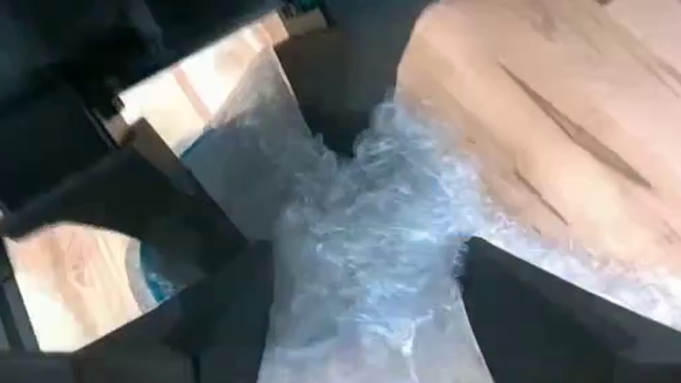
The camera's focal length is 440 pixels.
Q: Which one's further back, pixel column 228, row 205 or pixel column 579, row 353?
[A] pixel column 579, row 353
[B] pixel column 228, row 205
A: [B] pixel column 228, row 205
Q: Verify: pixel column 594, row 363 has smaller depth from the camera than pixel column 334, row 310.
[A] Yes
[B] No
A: [A] Yes
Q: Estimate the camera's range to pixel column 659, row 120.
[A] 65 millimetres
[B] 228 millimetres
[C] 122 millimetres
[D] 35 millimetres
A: [B] 228 millimetres
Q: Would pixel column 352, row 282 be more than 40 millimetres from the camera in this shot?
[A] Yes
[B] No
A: [A] Yes
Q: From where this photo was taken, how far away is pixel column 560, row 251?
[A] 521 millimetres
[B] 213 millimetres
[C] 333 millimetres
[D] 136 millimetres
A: [B] 213 millimetres
